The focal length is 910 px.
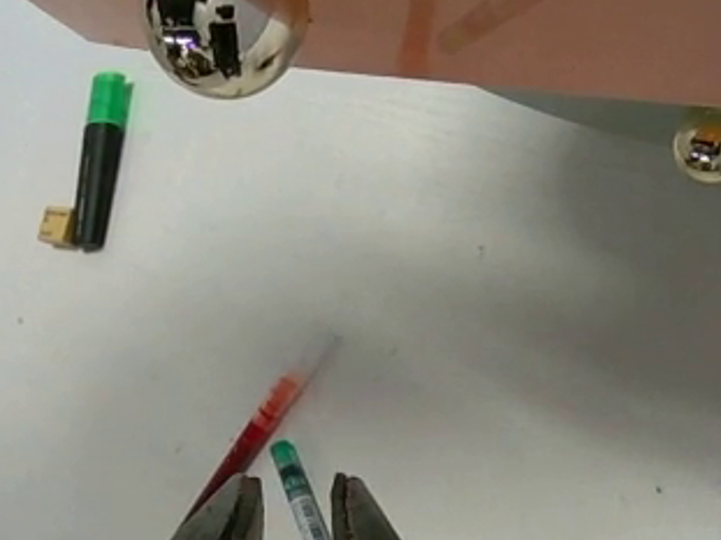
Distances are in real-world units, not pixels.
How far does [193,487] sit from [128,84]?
263 millimetres

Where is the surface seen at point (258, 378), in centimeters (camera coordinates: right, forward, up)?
(-4.8, 41.9, -5.1)

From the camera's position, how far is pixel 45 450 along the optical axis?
52.5 centimetres

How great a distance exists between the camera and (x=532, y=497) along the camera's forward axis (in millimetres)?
310

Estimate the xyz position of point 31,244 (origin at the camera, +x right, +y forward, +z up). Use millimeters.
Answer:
(-218, 602, 16)

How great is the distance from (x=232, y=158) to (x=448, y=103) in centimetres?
13.5

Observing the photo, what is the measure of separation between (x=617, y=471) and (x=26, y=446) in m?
0.38

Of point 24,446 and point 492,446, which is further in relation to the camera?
point 24,446

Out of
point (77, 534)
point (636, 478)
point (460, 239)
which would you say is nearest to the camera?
point (636, 478)

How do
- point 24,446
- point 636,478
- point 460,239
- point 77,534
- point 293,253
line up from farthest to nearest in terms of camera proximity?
1. point 24,446
2. point 77,534
3. point 293,253
4. point 460,239
5. point 636,478

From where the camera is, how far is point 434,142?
1.268 ft

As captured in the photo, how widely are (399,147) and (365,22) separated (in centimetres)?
26.3

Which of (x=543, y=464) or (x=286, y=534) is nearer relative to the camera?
(x=543, y=464)

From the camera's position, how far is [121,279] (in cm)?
51.8

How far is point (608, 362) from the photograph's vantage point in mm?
306

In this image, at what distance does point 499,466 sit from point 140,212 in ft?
0.94

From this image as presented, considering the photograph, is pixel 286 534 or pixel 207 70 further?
pixel 286 534

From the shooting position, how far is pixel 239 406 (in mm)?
422

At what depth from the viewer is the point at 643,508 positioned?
283mm

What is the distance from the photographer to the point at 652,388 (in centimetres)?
29.4

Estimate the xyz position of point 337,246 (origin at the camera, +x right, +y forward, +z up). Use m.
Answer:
(-0.010, 0.408, 0.009)

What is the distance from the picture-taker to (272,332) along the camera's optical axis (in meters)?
0.42

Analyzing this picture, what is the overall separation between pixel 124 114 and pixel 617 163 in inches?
13.03
